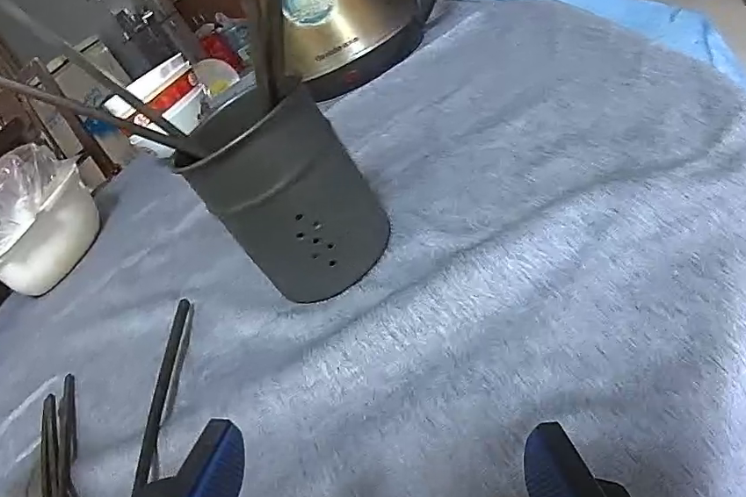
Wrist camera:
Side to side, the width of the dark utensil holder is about three inches.
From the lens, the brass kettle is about eighteen inches away.
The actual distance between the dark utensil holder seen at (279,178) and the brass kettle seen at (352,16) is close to eleven inches.
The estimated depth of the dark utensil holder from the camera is nine inches.
